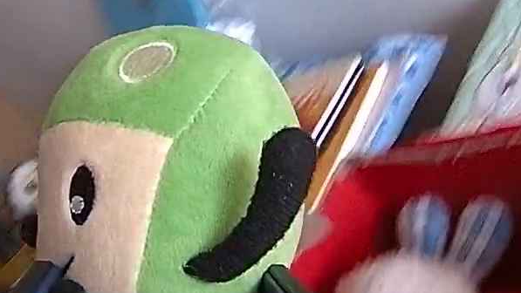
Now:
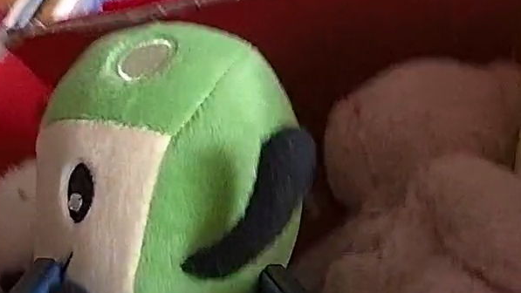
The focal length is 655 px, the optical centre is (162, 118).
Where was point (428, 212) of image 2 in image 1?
out of view
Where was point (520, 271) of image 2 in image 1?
out of view
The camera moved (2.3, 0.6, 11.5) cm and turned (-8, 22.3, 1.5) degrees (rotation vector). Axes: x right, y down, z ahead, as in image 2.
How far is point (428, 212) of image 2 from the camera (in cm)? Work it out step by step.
Match in image 1: out of view, so can't triangulate
Depth by eye: about 15.2 cm
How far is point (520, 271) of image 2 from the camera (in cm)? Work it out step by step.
Match in image 1: out of view, so can't triangulate
Depth by eye: about 12.7 cm
